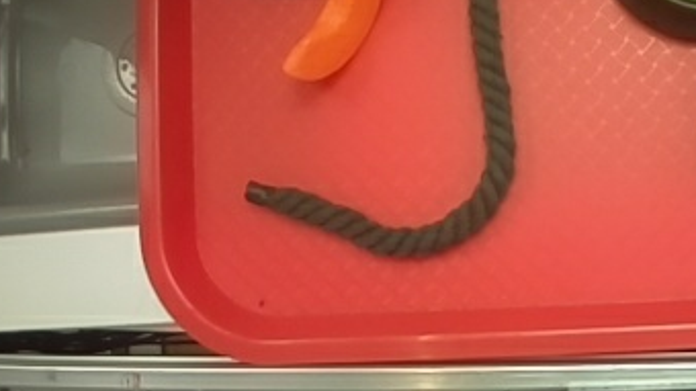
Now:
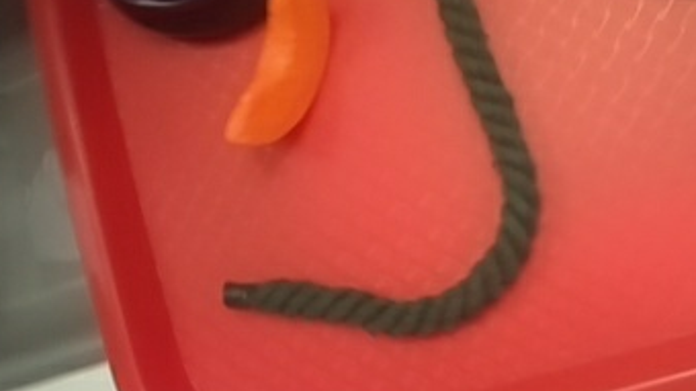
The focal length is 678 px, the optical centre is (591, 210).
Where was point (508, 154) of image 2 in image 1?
[497, 132]
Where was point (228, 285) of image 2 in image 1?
[251, 184]
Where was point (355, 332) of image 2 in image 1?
[343, 244]
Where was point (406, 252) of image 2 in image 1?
[399, 190]
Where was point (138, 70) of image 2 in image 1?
out of view
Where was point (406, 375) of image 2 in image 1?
[376, 287]
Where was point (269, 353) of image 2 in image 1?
[270, 245]
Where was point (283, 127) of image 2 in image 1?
[325, 70]
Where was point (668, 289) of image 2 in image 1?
[597, 265]
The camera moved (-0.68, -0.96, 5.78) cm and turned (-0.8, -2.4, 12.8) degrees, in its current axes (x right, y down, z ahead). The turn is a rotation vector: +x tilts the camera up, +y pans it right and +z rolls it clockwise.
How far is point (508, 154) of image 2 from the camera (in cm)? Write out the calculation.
Match in image 1: (497, 132)
Lens distortion: small
Without the rotation = (497, 132) rotated by (0.8, 2.4, -12.8) degrees = (510, 142)
Shift in y = 142 − 154 = -12 px
Pixels from centre = 142 − 210 = -68 px
Depth = (focal length × move down − pixels from centre × move ahead) / shift = (678 × (-0.96) − (-68) × 5.78) / (-12) = (-650.88 − (-393.04)) / (-12) = -257.84 / (-12) = 21.5 cm
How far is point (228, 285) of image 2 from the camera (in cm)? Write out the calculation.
Match in image 1: (251, 184)
Lens distortion: too large to triangulate
Estimated depth ≈ 22.4 cm
